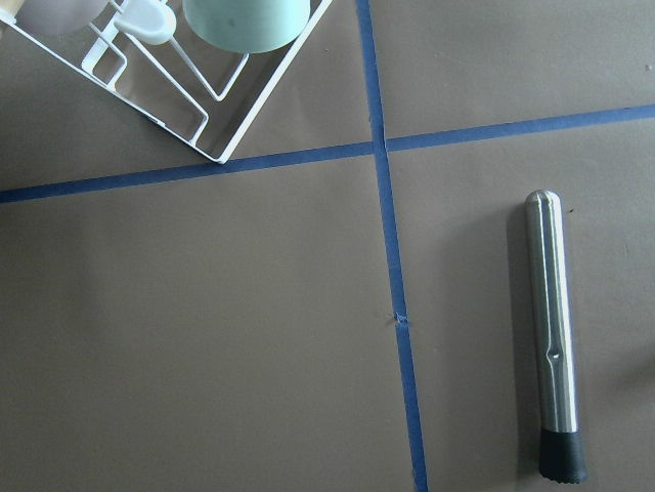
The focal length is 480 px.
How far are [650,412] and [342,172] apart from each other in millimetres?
293

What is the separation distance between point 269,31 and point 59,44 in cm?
21.3

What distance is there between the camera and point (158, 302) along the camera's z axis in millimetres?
370

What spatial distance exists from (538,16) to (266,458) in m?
0.394

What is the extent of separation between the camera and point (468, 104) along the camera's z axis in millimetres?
359

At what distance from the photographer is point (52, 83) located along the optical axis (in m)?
0.373

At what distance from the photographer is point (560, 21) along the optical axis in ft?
1.167

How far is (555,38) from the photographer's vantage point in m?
0.356

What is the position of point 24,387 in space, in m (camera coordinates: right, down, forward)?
(-0.240, 0.110, 0.374)

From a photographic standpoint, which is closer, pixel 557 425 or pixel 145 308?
pixel 557 425

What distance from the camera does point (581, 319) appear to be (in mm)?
356

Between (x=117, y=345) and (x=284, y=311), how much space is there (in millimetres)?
134

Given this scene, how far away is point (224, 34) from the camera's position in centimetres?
26.2

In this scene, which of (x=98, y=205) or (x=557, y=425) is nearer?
(x=557, y=425)

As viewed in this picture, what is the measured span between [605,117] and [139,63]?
35.6 centimetres

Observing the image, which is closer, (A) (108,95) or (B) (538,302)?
(B) (538,302)

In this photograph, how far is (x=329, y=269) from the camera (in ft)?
1.196

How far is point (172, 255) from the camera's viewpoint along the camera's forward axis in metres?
0.369

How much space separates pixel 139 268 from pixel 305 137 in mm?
163

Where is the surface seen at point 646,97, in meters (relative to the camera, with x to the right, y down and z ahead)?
(0.237, -0.112, 0.353)

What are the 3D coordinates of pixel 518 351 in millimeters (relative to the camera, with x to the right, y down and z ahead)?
(143, 77, 358)
